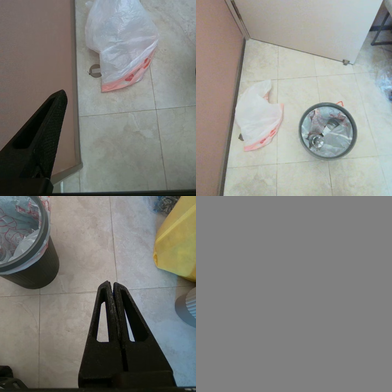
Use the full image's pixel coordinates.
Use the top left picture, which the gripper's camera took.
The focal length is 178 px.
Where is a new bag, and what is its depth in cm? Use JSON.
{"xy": [122, 40], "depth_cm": 63.2}
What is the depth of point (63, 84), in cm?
55.7
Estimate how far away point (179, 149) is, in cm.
65.0
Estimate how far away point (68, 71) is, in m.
0.61
